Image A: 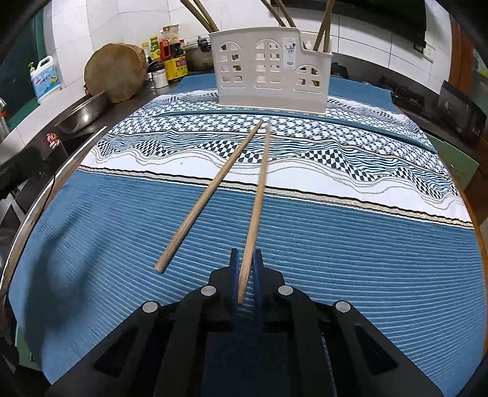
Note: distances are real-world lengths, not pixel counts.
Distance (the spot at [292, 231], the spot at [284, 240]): 0.4 inches
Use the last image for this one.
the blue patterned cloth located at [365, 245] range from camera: 5.0 inches
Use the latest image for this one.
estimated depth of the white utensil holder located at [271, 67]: 8.7 inches
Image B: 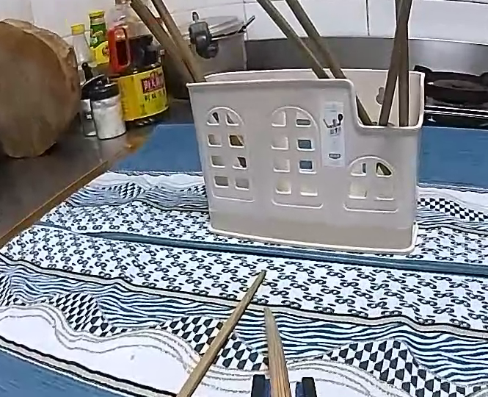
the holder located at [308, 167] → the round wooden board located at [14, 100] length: 28.8 inches
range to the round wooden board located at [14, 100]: 32.9 inches
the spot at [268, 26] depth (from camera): 45.9 inches
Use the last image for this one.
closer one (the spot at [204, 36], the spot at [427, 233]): the spot at [427, 233]
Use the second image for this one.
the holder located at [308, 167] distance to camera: 14.1 inches
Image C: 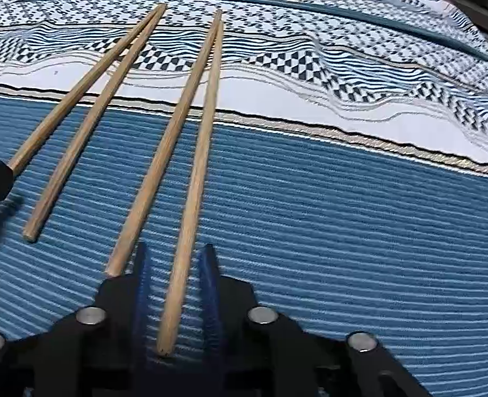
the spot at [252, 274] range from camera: 5.2 inches
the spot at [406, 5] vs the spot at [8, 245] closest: the spot at [8, 245]
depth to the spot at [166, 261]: 5.1 inches
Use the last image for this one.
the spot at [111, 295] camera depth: 3.5 inches
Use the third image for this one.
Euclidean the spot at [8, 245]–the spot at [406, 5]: 17.5 inches
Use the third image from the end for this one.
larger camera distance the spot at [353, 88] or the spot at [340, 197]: the spot at [353, 88]
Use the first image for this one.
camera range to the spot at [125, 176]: 8.1 inches
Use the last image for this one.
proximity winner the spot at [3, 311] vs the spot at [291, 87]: the spot at [3, 311]
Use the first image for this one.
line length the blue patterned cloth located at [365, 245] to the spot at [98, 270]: 9.2 inches
